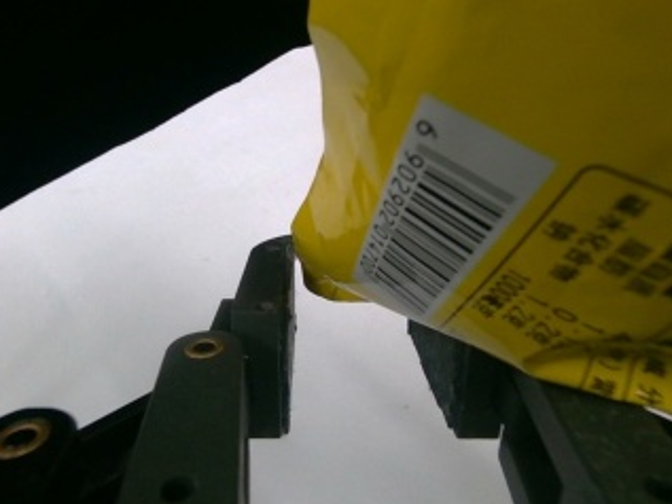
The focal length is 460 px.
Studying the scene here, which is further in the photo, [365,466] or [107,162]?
[107,162]

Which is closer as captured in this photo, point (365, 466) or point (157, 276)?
point (365, 466)

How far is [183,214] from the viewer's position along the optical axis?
0.335 meters

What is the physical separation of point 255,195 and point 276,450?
187mm

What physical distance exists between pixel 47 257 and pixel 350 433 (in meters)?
0.258

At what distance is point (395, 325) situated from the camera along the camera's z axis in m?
0.248

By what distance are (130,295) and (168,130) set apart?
198 mm

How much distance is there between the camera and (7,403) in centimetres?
24.9

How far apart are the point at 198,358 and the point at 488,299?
43mm

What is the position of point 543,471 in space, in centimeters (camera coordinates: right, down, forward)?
(3.0, 3.2, 6.8)

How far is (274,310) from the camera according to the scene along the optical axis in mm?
78

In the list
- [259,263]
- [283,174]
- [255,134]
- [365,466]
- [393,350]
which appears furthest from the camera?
[255,134]

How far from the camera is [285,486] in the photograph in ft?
0.655

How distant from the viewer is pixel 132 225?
33.6 centimetres

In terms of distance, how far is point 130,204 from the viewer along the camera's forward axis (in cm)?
35.4

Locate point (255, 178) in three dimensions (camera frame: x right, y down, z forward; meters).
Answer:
(-0.062, -0.056, 0.351)

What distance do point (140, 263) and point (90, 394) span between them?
3.71 inches

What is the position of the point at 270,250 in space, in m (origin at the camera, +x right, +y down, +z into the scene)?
(-0.015, 0.000, 0.101)

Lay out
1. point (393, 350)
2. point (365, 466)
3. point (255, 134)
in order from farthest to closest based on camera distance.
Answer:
point (255, 134), point (393, 350), point (365, 466)

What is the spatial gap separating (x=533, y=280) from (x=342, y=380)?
0.183 m

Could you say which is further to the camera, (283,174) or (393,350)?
(283,174)

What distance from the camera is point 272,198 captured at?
0.334 metres

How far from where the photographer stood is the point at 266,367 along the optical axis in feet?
0.256
